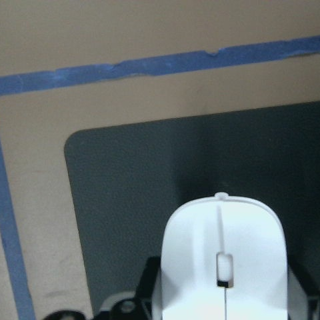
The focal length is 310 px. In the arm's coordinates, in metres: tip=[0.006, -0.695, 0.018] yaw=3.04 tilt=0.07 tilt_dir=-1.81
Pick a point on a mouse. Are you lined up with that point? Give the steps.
Mouse: pixel (221, 260)
Where the gripper would land: (221, 271)
Gap right in the image ≈ -0.002 m
Gap up in the image ≈ 0.015 m
Image right, in the arm's axes = (cos(yaw), sin(yaw)) = (cos(3.04), sin(3.04)) = (-0.995, 0.101)
Image up, in the arm's axes = (-sin(yaw), cos(yaw)) = (-0.101, -0.995)
Move = gap right × image right + gap up × image up = -0.002 × (-0.995, 0.101) + 0.015 × (-0.101, -0.995) = (0.000, -0.015) m
New position = tip + move = (0.006, -0.695) + (0.000, -0.015) = (0.006, -0.710) m
Distance to move = √(0.000² + (-0.015)²) = 0.015 m
Lined up (within 0.02 m)? 0.015 < 0.02, so yes
